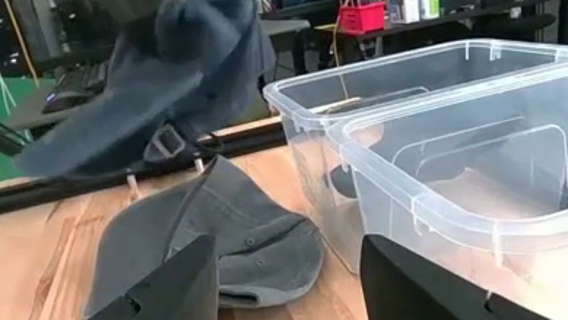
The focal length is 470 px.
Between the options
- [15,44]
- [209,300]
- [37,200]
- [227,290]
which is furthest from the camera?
[15,44]

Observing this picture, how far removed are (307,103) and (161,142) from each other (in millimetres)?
227

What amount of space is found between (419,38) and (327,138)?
2.502 meters

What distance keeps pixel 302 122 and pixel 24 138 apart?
0.887 m

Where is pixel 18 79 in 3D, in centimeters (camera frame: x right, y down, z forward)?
(-195.5, -59.0, 335.3)

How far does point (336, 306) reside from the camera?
385 millimetres

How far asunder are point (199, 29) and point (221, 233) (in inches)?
9.83

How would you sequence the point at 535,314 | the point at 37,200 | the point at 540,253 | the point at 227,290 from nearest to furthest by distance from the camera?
the point at 535,314 → the point at 540,253 → the point at 227,290 → the point at 37,200

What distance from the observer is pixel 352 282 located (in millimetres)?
410

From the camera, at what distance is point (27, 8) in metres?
3.371

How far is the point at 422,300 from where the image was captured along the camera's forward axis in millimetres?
77

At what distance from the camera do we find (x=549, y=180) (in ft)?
1.366

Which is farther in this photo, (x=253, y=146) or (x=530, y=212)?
(x=253, y=146)

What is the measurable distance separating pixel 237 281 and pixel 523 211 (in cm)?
25.6

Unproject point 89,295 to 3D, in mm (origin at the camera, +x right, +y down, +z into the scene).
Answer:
(-179, 125, 420)

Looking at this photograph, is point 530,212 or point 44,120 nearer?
point 530,212

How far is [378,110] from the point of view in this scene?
34.5cm

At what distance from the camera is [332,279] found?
418 millimetres

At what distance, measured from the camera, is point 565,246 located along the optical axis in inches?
6.45

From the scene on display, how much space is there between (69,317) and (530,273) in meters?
0.393

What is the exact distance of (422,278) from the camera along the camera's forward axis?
0.272 feet

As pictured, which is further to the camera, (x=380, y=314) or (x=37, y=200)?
(x=37, y=200)

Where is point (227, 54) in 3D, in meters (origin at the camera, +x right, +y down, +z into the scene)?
(-0.035, -0.064, 0.289)
